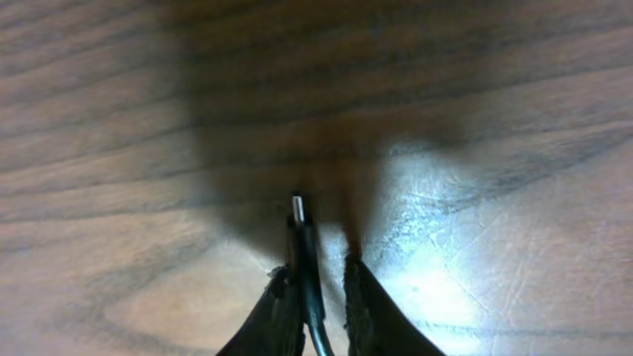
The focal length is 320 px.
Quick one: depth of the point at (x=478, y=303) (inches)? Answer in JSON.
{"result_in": 3.9}
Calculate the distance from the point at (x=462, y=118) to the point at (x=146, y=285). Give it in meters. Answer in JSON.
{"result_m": 0.109}
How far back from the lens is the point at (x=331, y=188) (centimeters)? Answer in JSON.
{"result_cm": 8.5}
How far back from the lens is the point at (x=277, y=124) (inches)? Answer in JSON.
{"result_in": 3.1}
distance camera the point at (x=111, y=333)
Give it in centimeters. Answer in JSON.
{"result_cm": 12.3}
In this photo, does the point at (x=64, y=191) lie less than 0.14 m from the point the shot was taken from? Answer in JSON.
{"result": true}
